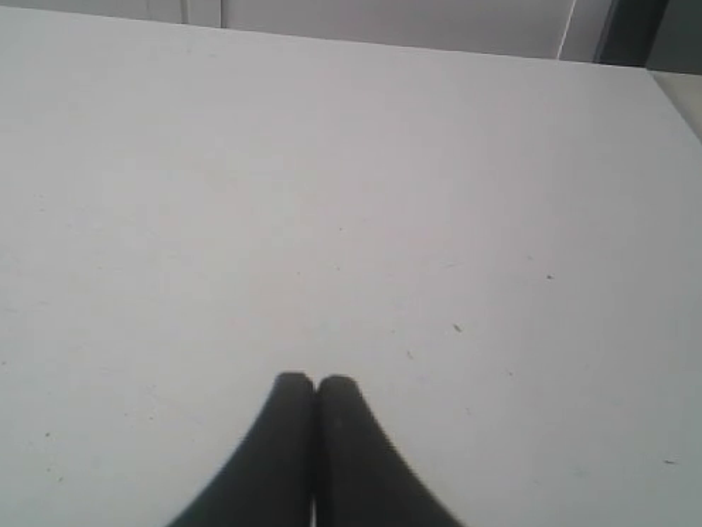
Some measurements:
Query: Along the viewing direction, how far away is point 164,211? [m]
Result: 0.437 m
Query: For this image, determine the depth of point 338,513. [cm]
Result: 7.9 cm
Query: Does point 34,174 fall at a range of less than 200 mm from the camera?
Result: no
